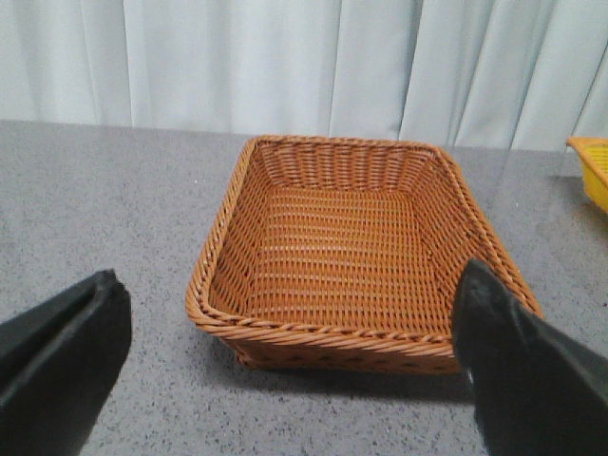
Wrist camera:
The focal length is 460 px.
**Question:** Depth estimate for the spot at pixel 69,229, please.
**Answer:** Maybe 49 cm.

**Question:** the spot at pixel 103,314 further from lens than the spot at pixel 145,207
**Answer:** No

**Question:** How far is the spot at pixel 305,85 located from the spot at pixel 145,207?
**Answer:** Around 32 cm, point to point.

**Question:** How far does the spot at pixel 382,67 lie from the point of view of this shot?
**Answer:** Estimated at 70 cm.

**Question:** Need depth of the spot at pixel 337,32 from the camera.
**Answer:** I'd estimate 68 cm.

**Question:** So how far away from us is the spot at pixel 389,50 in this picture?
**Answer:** 69 cm.

